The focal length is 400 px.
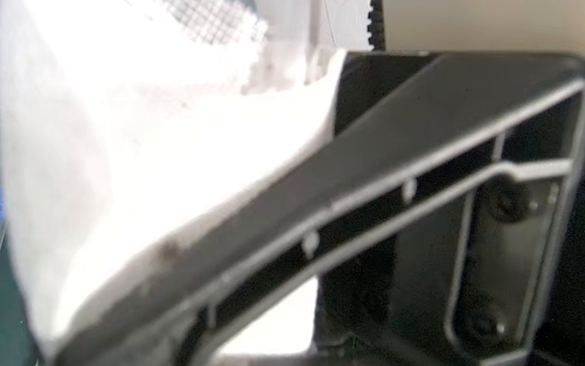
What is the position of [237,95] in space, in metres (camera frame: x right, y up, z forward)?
(-0.008, 0.011, 0.055)

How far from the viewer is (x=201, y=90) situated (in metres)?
0.052

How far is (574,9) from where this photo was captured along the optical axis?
8.4 centimetres

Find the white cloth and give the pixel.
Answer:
[119,131]

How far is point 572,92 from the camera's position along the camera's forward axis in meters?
0.066

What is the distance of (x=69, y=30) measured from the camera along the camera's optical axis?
0.044 m

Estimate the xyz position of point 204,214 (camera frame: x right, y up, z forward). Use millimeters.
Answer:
(-11, -4, 50)

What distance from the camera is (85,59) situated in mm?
44

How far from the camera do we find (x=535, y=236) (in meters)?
0.071

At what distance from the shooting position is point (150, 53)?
0.049 metres

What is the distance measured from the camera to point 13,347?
221 millimetres
